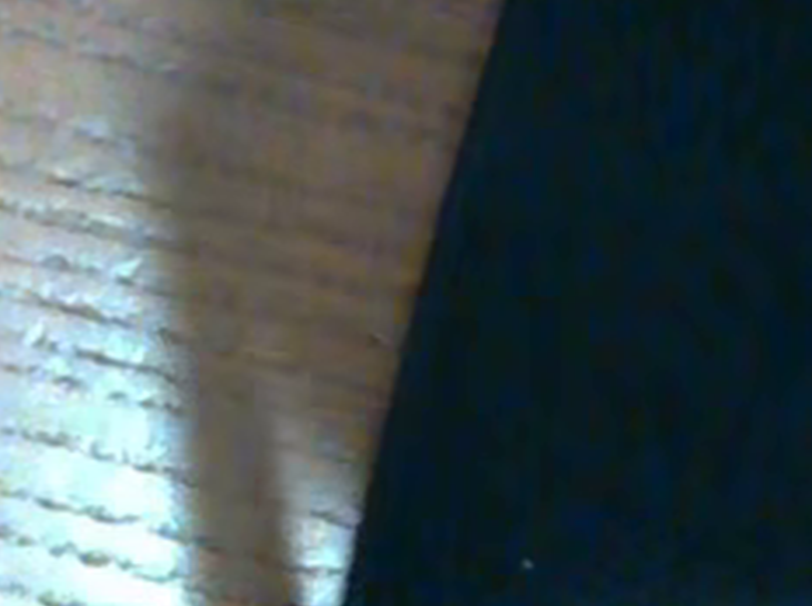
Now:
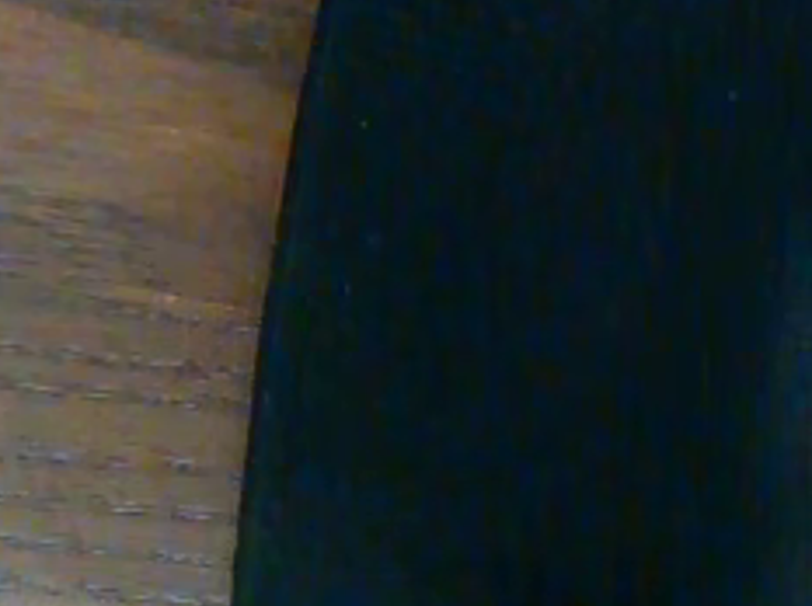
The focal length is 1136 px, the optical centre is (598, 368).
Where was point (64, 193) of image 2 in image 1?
out of view
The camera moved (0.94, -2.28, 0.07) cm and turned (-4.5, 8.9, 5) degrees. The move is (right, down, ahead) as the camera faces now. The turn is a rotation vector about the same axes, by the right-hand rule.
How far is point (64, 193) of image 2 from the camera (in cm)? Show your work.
In image 1: out of view, so can't triangulate
Estimated depth ≈ 7.3 cm
